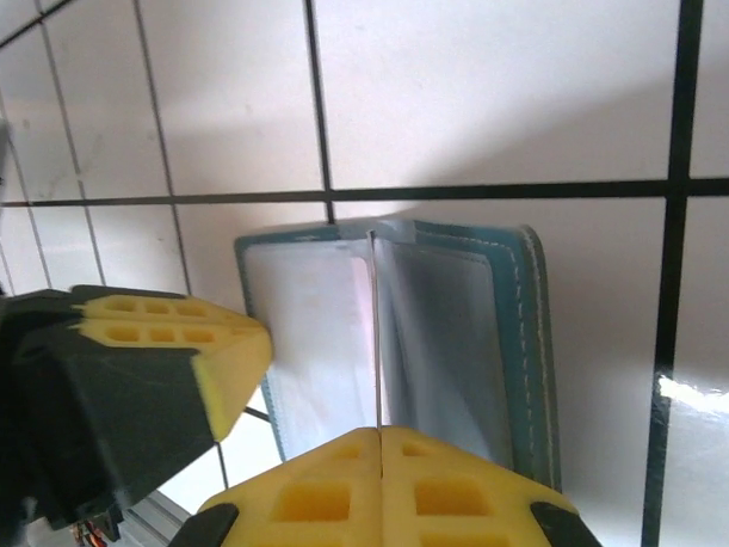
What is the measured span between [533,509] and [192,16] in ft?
0.646

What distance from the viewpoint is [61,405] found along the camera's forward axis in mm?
136

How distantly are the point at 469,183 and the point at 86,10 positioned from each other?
217mm

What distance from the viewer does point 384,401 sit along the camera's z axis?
15.3 cm

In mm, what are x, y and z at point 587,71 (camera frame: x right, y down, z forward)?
(49, -44, 103)

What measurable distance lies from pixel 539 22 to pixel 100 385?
0.487ft

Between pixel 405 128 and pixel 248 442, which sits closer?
pixel 405 128

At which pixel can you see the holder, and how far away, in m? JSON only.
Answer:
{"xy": [531, 346], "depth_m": 0.121}

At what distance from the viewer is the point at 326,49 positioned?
145mm

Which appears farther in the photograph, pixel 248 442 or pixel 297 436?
pixel 248 442

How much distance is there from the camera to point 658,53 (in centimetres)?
9.4

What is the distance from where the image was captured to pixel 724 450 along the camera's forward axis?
10.3 centimetres

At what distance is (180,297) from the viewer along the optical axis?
0.186 m

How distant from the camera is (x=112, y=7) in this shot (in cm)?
21.3

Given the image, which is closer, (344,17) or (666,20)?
(666,20)

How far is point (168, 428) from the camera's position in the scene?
5.82 inches

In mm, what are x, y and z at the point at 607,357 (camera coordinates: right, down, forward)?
(60, 21, 114)

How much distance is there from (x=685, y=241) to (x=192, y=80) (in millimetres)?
180
